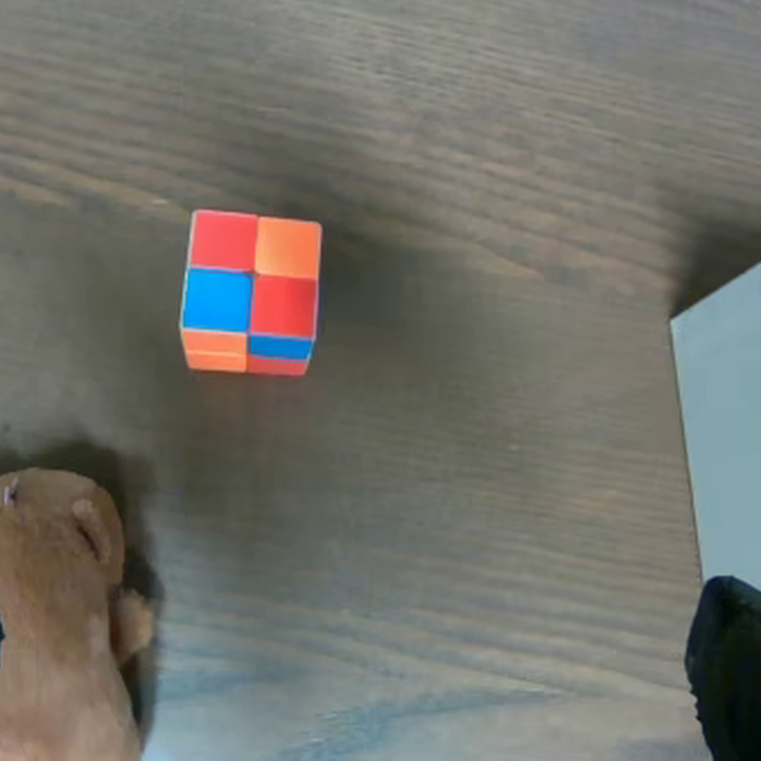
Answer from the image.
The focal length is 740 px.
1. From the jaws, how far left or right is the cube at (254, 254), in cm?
left by 3
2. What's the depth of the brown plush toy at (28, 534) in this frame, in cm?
22
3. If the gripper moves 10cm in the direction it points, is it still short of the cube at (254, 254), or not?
yes
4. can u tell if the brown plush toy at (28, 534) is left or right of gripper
left
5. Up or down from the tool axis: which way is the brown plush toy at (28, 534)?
down
